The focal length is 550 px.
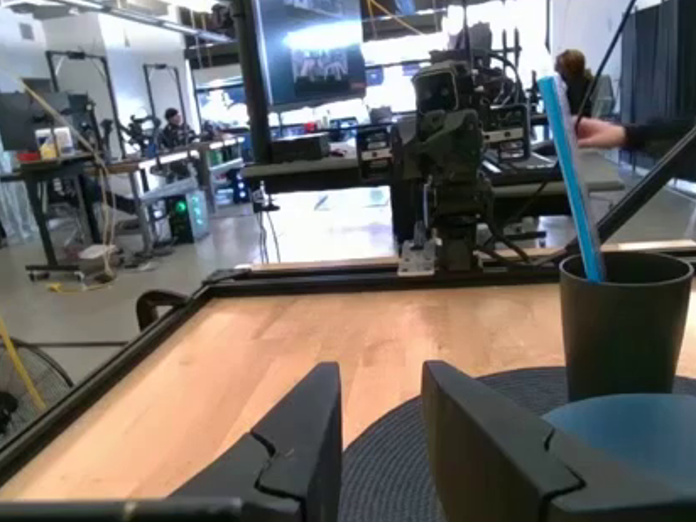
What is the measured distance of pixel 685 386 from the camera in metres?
0.444

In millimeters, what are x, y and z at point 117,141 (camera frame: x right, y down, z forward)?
(-2184, -1134, 5128)

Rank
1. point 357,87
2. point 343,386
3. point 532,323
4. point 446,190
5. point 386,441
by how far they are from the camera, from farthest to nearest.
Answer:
point 357,87, point 446,190, point 532,323, point 343,386, point 386,441

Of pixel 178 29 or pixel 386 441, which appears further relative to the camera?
pixel 178 29

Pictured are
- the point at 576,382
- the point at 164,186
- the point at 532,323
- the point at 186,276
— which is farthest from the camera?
the point at 164,186

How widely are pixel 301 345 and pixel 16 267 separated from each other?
5260 millimetres

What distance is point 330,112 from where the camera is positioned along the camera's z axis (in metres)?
1.472

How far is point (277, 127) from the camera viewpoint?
1.260m

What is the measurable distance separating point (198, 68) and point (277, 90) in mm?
4741

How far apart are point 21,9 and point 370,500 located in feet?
21.091

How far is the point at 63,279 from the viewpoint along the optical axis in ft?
14.457

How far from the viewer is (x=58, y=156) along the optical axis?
418.6 centimetres

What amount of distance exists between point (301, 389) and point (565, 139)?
0.870ft

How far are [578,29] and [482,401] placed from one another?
4832 millimetres

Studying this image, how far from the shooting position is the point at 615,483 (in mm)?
60

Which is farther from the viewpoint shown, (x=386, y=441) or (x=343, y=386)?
(x=343, y=386)

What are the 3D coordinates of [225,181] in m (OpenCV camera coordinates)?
(-1.283, -0.826, 5.709)

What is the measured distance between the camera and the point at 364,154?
0.613 metres

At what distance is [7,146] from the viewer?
4.065 m

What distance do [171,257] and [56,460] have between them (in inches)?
180.11

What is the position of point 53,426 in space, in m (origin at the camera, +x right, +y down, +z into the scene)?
(-0.266, 0.149, 0.473)

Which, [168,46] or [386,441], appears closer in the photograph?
[386,441]

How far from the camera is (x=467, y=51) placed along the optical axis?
677 millimetres
